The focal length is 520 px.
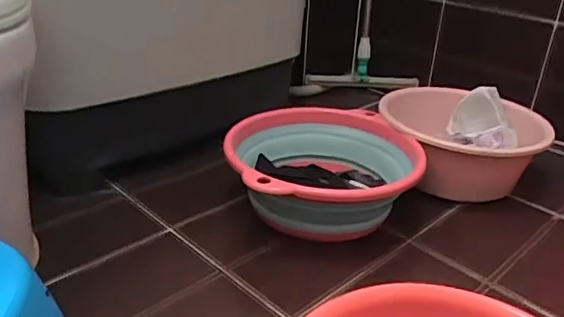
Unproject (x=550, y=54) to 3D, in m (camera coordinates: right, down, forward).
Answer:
(0.655, -0.254, 1.258)

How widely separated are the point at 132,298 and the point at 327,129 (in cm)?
51.6

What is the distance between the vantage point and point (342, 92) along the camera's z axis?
153.2 centimetres

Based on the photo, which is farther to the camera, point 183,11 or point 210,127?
point 183,11

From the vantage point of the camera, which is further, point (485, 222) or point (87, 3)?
point (87, 3)

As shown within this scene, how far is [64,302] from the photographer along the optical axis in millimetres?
800

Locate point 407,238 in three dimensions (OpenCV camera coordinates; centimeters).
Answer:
(22.5, 14.4, 92.5)

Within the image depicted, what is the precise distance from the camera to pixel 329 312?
1.989 feet

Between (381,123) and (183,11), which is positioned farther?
(183,11)

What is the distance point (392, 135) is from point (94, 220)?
0.58m

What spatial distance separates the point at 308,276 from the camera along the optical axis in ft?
2.81

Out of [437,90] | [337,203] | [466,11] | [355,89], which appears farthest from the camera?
[355,89]

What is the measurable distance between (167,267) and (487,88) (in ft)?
2.61

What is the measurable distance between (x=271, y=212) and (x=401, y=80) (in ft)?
2.74

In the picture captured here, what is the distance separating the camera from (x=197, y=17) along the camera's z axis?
1.26 metres

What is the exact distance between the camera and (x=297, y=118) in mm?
1082

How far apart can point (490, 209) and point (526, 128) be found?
0.21m

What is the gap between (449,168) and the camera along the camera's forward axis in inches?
38.64

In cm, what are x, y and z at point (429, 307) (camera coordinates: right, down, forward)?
(17.7, 18.0, 61.9)

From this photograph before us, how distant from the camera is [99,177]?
1056 millimetres

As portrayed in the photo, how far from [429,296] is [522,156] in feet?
1.55

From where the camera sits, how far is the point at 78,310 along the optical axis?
0.80m

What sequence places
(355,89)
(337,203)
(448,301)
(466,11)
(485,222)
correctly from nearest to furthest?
(448,301) → (337,203) → (485,222) → (466,11) → (355,89)
